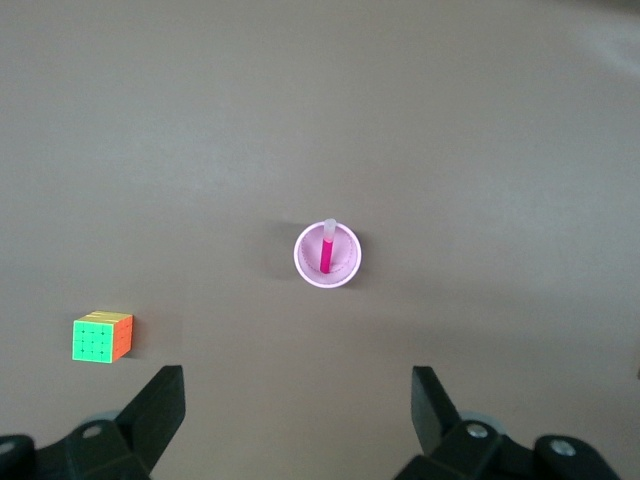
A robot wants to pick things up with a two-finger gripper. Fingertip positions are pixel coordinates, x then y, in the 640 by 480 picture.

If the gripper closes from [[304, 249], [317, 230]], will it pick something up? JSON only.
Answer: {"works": false, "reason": "too_narrow"}

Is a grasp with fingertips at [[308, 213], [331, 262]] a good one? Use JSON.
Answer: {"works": true}

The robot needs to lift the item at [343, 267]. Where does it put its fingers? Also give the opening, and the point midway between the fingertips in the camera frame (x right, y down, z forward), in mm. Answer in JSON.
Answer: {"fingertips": [[302, 220], [333, 258]], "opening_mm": 69, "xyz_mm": [-6, -6, 544]}

